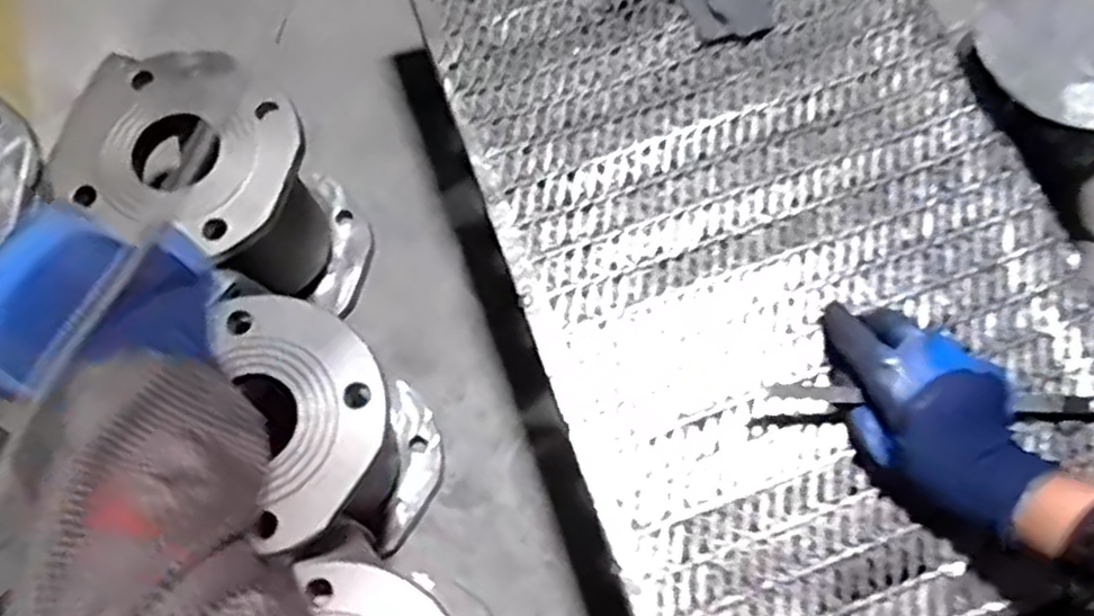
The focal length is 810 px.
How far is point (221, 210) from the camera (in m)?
0.636
